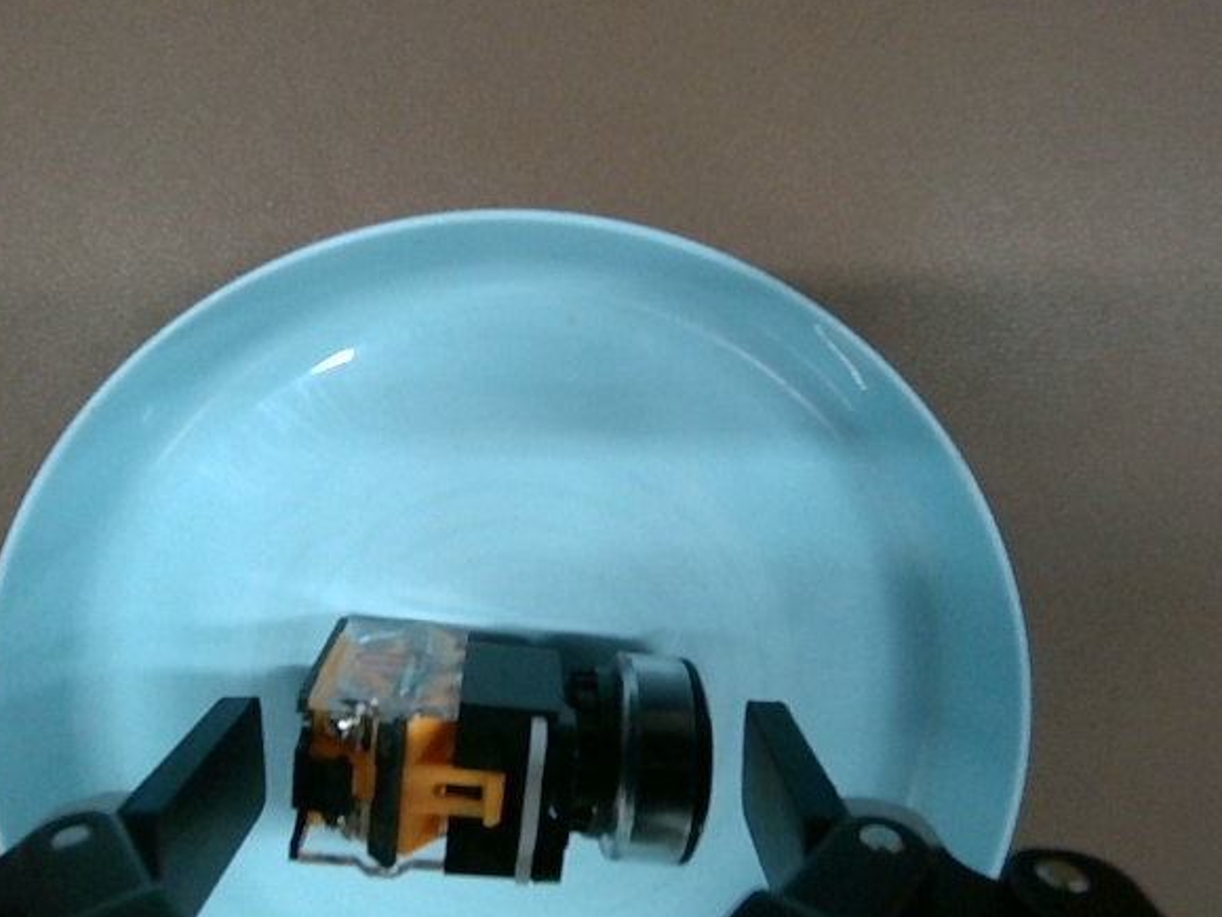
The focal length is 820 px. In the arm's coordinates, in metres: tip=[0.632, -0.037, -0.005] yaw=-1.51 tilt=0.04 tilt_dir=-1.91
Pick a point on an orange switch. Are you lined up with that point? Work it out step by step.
Orange switch: pixel (494, 755)
Where the gripper would land: (503, 745)
Error right in the image ≈ 0.000 m
Error up in the image ≈ 0.015 m
Image right, in the arm's axes = (cos(yaw), sin(yaw)) = (cos(-1.51), sin(-1.51)) = (0.061, -0.998)
Image up, in the arm's axes = (-sin(yaw), cos(yaw)) = (0.998, 0.061)
Move = error right × image right + error up × image up = 0.000 × (0.061, -0.998) + 0.015 × (0.998, 0.061) = (0.015, 0.001) m
Target = tip + move = (0.632, -0.037) + (0.015, 0.001) = (0.647, -0.036) m
Distance to move = √(0.015² + 0.001²) = 0.015 m
Lined up (within 0.02 m)? 0.015 < 0.02, so yes
